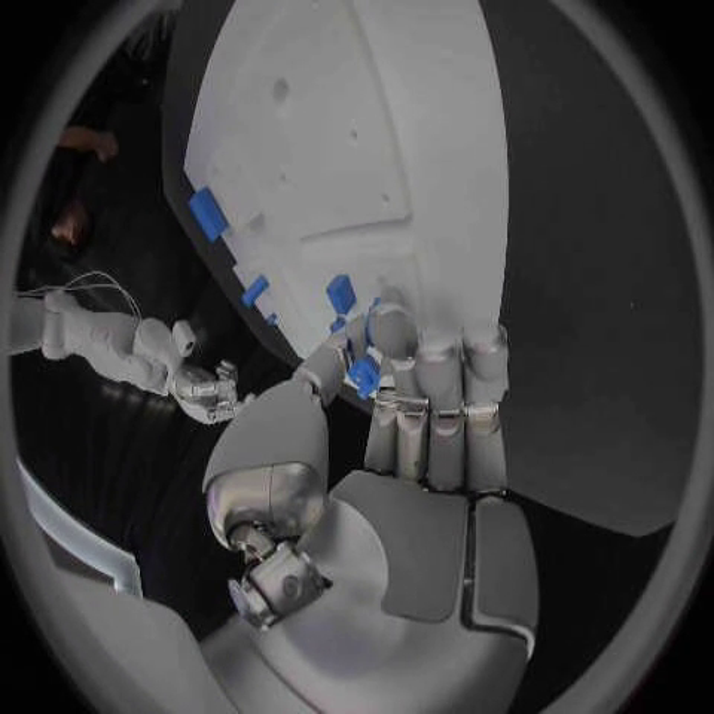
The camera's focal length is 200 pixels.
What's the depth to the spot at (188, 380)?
I'd say 28.9 centimeters.
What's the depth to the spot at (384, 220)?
I'd say 11.3 centimeters.
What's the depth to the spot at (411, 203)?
I'd say 9.8 centimeters.
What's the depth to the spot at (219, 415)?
I'd say 34.9 centimeters.
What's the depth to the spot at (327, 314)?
I'd say 22.9 centimeters.
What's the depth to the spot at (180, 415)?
I'd say 97.8 centimeters.
